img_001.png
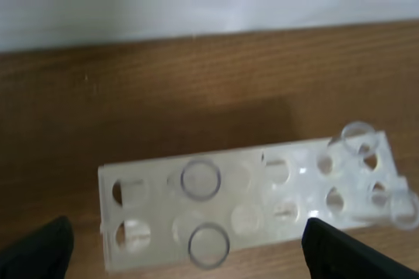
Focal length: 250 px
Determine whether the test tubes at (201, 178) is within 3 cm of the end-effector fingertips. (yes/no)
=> No.
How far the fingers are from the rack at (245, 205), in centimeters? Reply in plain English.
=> Close to 5.6 cm.
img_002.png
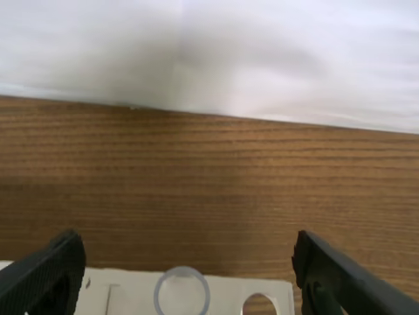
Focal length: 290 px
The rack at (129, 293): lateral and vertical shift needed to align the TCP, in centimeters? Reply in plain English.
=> Go 4.0 cm left and 9.5 cm down.
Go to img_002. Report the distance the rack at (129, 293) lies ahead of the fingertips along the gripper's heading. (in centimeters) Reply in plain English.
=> 5.2 cm in the pointing direction.
